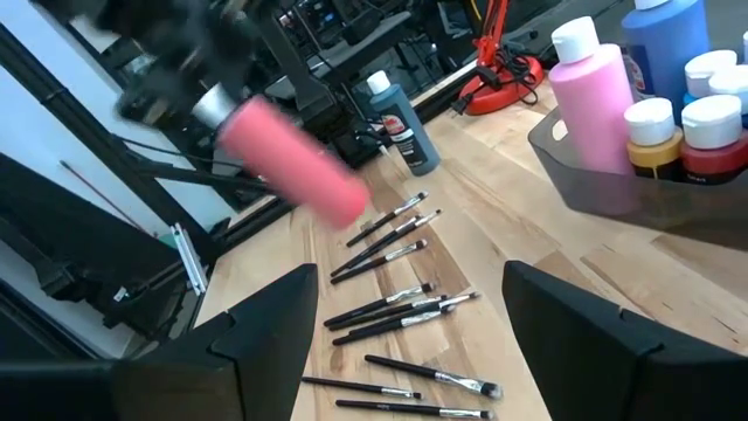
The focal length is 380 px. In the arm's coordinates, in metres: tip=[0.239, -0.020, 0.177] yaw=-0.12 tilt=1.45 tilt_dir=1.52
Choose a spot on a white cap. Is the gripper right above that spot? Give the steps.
White cap: pixel (713, 122)
Going straight down, the gripper lands: below the picture
Gap right in the picture ≈ 0.164 m
Gap up in the picture ≈ 0.136 m
Picture right, in the arm's axes = (cos(yaw), sin(yaw)) = (cos(-0.12), sin(-0.12)) = (0.993, -0.120)
Picture up, in the arm's axes = (-sin(yaw), cos(yaw)) = (0.120, 0.993)
Move = gap right × picture right + gap up × picture up = 0.164 × (0.993, -0.120) + 0.136 × (0.120, 0.993) = (0.179, 0.115) m
Goal = tip + move = (0.239, -0.020) + (0.179, 0.115) = (0.418, 0.095) m
Length of the move = √(0.179² + 0.115²) = 0.213 m
Lined up (within 0.02 m)? 0.213 ≥ 0.02, so no
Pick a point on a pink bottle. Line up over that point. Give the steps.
Pink bottle: pixel (588, 77)
Going straight down, the gripper lands: below the picture
Gap right in the picture ≈ 0.129 m
Gap up in the picture ≈ 0.196 m
Picture right, in the arm's axes = (cos(yaw), sin(yaw)) = (cos(-0.12), sin(-0.12)) = (0.993, -0.120)
Picture up, in the arm's axes = (-sin(yaw), cos(yaw)) = (0.120, 0.993)
Move = gap right × picture right + gap up × picture up = 0.129 × (0.993, -0.120) + 0.196 × (0.120, 0.993) = (0.152, 0.179) m
Goal = tip + move = (0.239, -0.020) + (0.152, 0.179) = (0.391, 0.159) m
Length of the move = √(0.152² + 0.179²) = 0.235 m
Lined up before the move (within 0.02 m)? 0.235 ≥ 0.02, so no
